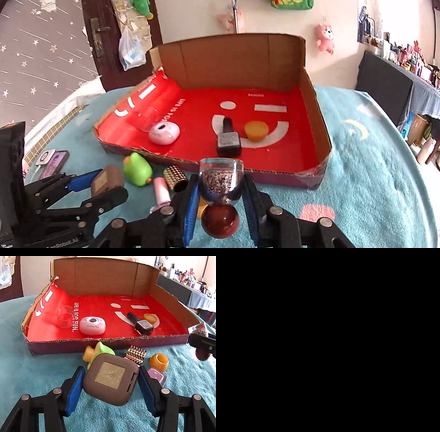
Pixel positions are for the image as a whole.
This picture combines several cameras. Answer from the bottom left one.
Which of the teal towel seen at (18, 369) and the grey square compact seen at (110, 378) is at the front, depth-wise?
The grey square compact, it seems.
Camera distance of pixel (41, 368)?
Looks like 16.0 cm.
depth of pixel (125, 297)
Close to 39.7 cm.
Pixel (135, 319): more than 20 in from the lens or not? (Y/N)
N
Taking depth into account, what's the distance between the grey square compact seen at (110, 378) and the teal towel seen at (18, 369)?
I get 16.2 cm.
